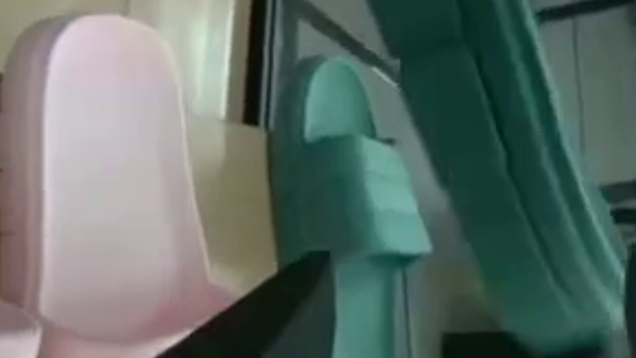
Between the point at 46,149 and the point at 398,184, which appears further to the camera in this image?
the point at 398,184

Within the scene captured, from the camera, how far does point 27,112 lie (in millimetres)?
288

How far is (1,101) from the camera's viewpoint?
11.83 inches

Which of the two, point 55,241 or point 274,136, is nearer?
point 55,241

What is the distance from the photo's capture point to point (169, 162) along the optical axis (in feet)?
1.12

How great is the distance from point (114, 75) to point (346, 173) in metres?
0.15

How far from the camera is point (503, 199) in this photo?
0.14 meters

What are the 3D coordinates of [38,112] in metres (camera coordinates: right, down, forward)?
(-0.104, -0.026, 0.289)

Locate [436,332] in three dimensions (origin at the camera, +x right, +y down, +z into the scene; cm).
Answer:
(49.0, 63.0, 290.0)

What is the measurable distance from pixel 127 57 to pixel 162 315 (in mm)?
111

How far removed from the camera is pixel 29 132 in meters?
0.29

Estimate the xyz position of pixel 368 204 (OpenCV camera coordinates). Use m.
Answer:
(0.031, 0.014, 0.421)

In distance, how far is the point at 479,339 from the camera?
2.80 metres

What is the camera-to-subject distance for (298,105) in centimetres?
43.6

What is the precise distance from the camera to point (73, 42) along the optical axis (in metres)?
0.30

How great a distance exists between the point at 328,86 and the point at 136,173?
0.17 m

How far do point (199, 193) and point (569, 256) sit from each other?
0.28 m

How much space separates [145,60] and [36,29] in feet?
0.15

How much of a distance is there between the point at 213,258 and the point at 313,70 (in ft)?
0.42

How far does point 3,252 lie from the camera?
0.961ft
